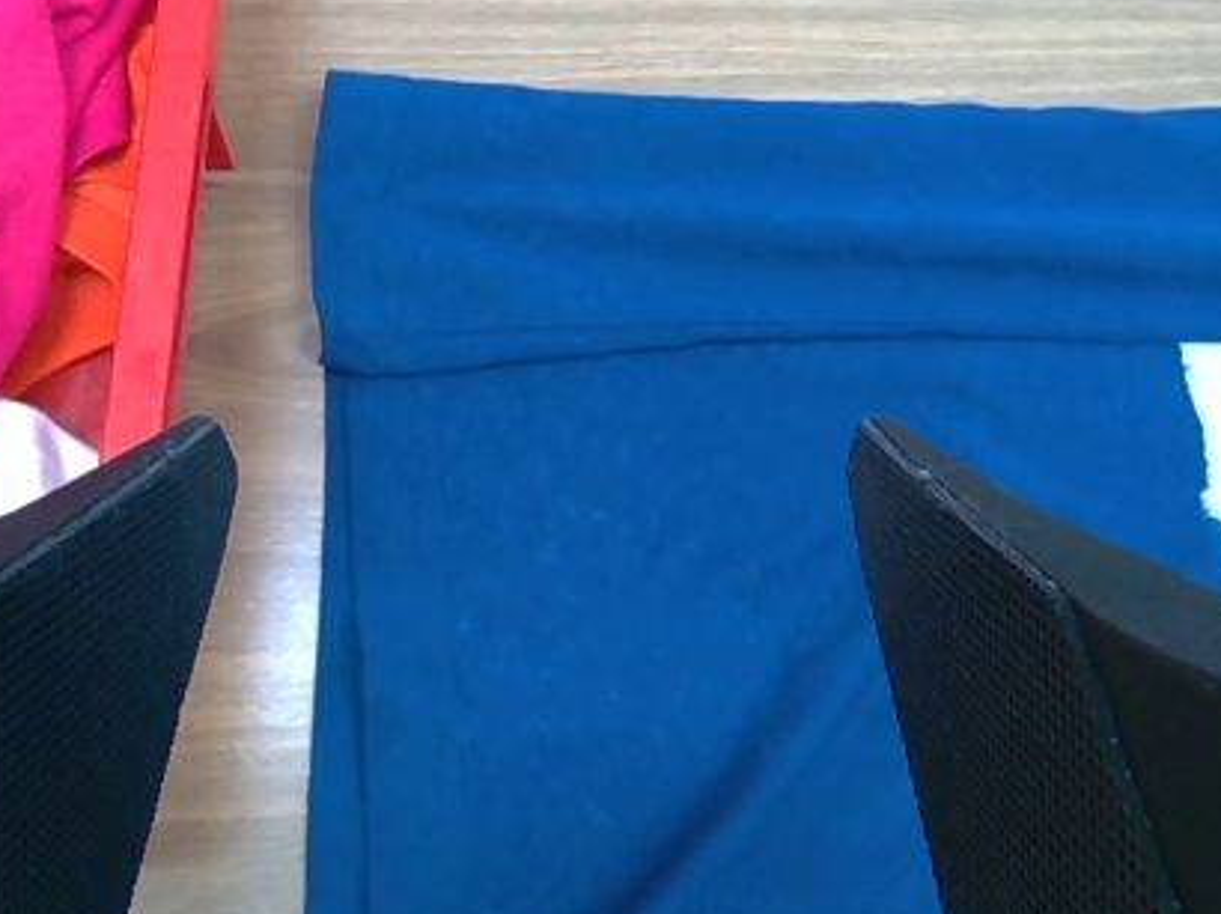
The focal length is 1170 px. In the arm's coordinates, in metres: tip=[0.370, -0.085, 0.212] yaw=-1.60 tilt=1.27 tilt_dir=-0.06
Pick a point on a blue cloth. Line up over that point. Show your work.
Blue cloth: pixel (611, 769)
Going straight down, the gripper lands at: (489, 626)
Offset right in the picture ≈ 0.034 m
Offset up in the picture ≈ -0.037 m
Picture right, in the arm's axes = (cos(yaw), sin(yaw)) = (cos(-1.60), sin(-1.60)) = (-0.029, -1.000)
Picture up, in the arm's axes = (-sin(yaw), cos(yaw)) = (1.000, -0.029)
Move = offset right × picture right + offset up × picture up = 0.034 × (-0.029, -1.000) + (-0.037) × (1.000, -0.029) = (-0.038, -0.033) m
Goal = tip + move = (0.370, -0.085) + (-0.038, -0.033) = (0.332, -0.118) m
Length of the move = √((-0.038)² + (-0.033)²) = 0.050 m
Lined up before moving (within 0.02 m)? 0.050 ≥ 0.02, so no
